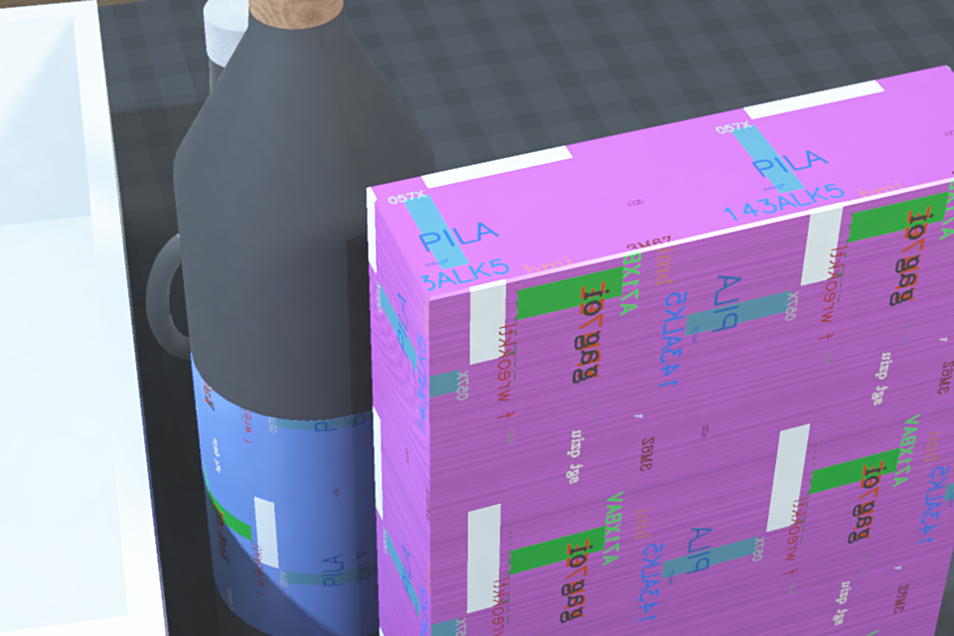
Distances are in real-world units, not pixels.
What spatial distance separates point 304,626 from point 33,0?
216.5 cm

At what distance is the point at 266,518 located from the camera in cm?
77.3

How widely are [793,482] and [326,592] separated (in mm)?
185

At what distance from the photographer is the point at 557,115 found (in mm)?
1149

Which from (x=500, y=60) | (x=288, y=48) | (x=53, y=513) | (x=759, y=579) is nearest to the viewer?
(x=288, y=48)

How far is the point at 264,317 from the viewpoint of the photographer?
27.95 inches

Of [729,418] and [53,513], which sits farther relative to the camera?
[53,513]

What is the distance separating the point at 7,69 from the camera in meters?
1.010

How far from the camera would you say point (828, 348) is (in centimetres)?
68.1

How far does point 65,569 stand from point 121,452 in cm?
13.4

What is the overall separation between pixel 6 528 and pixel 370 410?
9.39 inches

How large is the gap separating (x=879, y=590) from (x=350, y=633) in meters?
0.198

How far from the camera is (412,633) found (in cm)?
72.5

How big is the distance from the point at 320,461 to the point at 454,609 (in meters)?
0.085

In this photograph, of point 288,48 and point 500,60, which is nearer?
point 288,48

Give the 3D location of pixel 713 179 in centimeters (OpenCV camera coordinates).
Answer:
(7.2, -4.2, 65.2)

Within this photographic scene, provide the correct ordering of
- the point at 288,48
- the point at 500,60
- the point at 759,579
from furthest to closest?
the point at 500,60
the point at 759,579
the point at 288,48

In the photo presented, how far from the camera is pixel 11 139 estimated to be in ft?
3.397

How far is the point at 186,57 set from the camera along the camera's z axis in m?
1.189

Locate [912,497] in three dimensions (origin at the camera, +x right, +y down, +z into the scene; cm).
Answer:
(15.2, 6.2, 74.6)

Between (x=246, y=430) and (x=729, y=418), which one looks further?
(x=246, y=430)

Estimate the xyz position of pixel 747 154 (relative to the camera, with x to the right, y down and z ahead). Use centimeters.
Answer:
(8.4, -5.0, 66.2)

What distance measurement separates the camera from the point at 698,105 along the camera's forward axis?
45.56 inches
